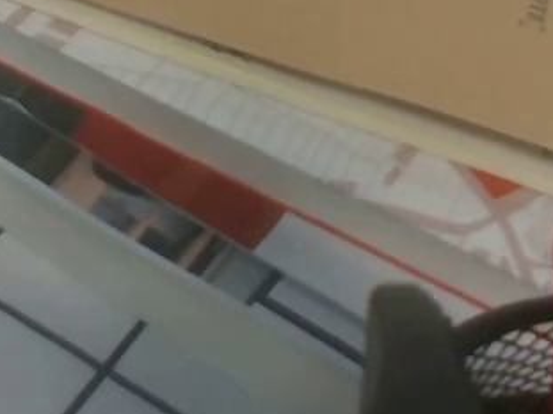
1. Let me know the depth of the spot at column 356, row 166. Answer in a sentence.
The spot at column 356, row 166 is at a depth of 0.246 m.
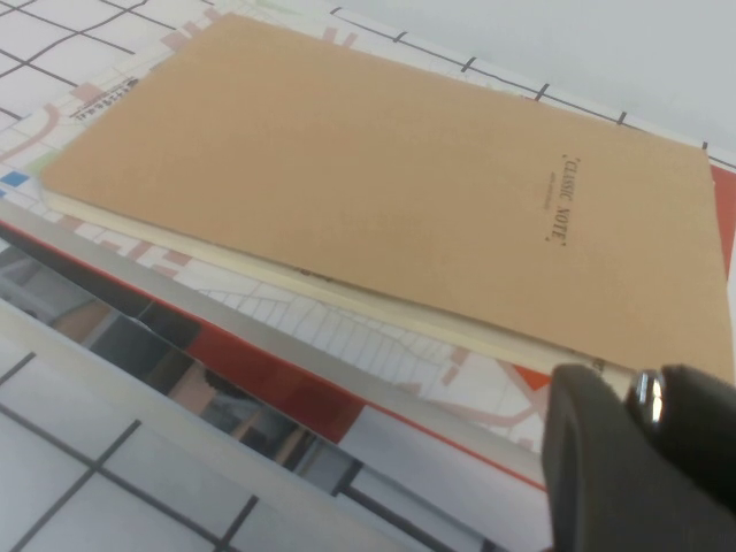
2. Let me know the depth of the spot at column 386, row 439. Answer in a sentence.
The spot at column 386, row 439 is at a depth of 0.191 m.
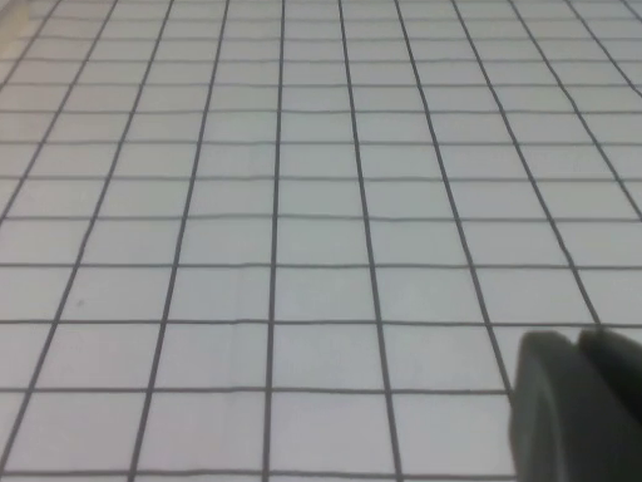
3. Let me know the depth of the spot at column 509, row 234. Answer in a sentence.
The spot at column 509, row 234 is at a depth of 0.399 m.
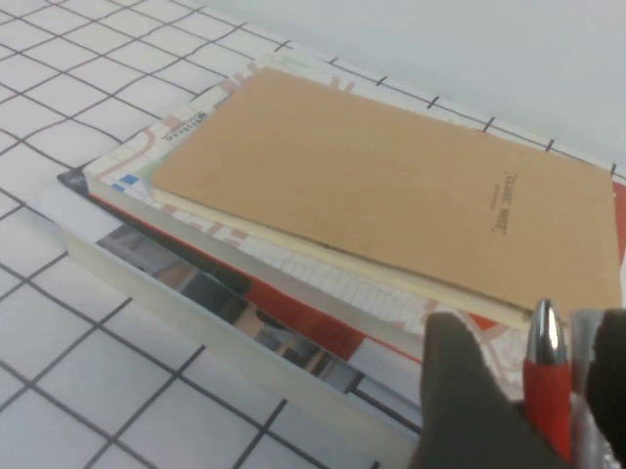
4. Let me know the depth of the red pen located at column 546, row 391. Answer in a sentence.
The red pen located at column 546, row 391 is at a depth of 0.150 m.
